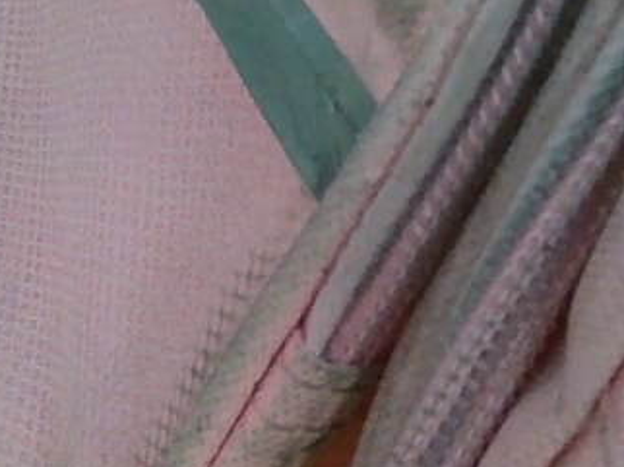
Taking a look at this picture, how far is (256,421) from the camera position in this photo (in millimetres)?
71

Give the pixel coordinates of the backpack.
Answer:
[10, 245]

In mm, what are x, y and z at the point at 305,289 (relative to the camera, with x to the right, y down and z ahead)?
(-1, 5, 70)

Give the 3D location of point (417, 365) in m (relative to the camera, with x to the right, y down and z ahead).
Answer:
(0.009, 0.011, 0.063)

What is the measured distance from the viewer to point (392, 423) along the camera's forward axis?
0.207 ft

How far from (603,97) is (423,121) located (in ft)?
0.047

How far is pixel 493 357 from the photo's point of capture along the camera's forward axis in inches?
2.35

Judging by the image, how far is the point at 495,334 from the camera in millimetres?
60

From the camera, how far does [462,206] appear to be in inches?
2.54

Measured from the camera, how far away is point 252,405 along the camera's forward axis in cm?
7.1

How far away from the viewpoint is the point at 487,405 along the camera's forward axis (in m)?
0.059

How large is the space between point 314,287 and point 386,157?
0.013 metres

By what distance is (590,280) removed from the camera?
0.195 ft
